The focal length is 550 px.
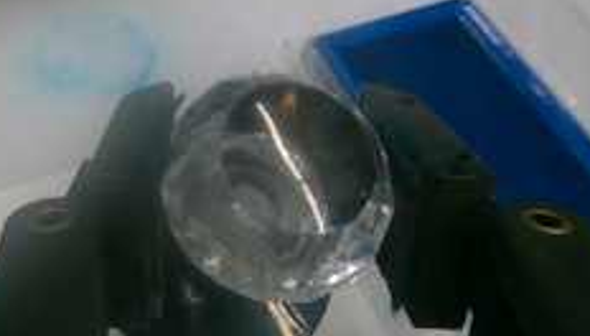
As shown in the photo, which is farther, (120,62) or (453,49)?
(453,49)

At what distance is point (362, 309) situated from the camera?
19.9 cm

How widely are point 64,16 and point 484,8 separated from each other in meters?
0.204

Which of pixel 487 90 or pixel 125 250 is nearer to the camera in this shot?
pixel 125 250

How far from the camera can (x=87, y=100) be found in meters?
0.209

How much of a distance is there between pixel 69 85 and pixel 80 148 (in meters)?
0.030

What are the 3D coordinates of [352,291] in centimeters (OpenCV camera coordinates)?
(1.9, 4.2, 20.0)

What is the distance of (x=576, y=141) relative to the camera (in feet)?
0.776

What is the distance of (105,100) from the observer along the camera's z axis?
211 millimetres

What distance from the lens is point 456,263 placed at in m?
0.083

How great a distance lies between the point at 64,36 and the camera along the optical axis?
219 millimetres

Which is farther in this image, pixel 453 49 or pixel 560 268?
pixel 453 49

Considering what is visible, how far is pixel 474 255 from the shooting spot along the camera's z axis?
82 mm

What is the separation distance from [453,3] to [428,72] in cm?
4.5

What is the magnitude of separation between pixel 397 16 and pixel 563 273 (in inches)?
7.84

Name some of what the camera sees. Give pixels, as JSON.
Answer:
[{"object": "glass stamp", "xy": [275, 197]}]

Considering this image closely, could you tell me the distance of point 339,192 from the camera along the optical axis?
82 millimetres

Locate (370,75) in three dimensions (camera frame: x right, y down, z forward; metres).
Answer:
(0.030, -0.038, 0.230)
